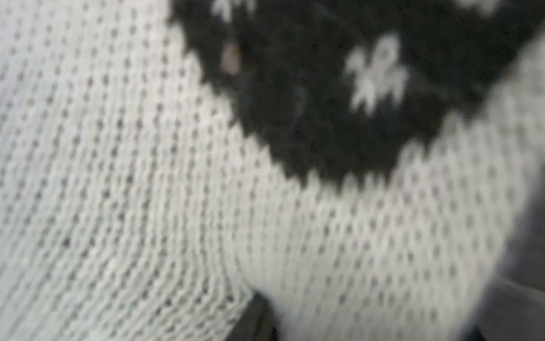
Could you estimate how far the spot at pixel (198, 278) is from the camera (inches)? approx. 3.7 inches
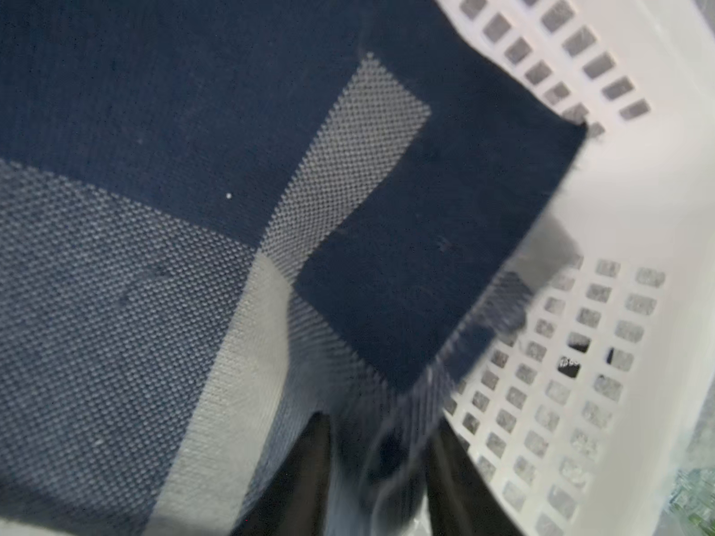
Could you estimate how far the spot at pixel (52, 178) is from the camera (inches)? approx. 3.2 inches
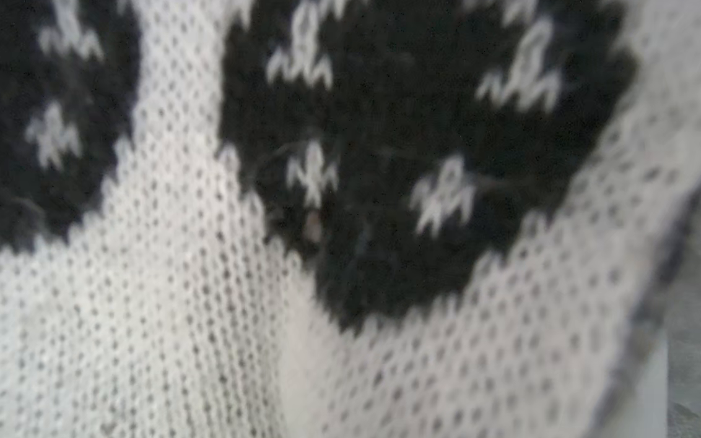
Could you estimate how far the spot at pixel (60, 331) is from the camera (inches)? approx. 3.4 inches
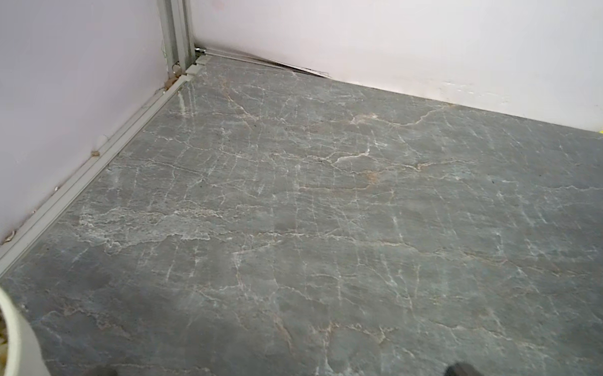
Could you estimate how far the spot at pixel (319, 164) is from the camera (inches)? approx. 12.1 inches
